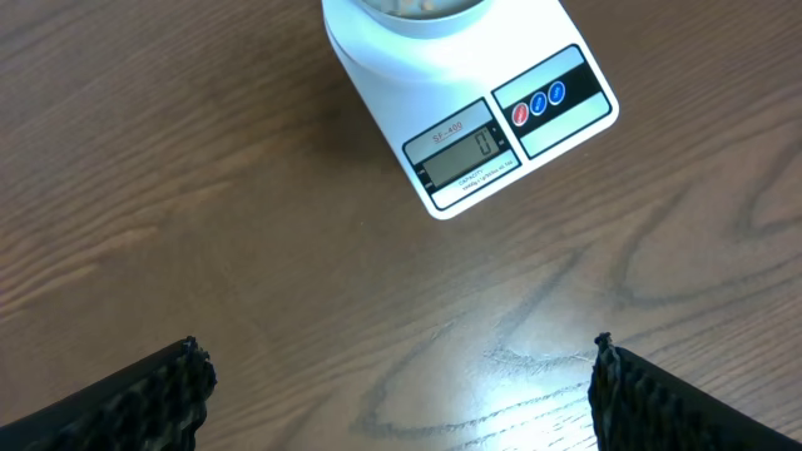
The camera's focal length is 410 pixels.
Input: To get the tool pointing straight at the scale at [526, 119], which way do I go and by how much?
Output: Right by 0.085 m, up by 0.015 m.
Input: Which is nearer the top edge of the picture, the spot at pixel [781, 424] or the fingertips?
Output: The fingertips.
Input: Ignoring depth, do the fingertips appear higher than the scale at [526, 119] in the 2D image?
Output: No.
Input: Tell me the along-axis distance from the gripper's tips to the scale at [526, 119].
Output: 0.216 m.
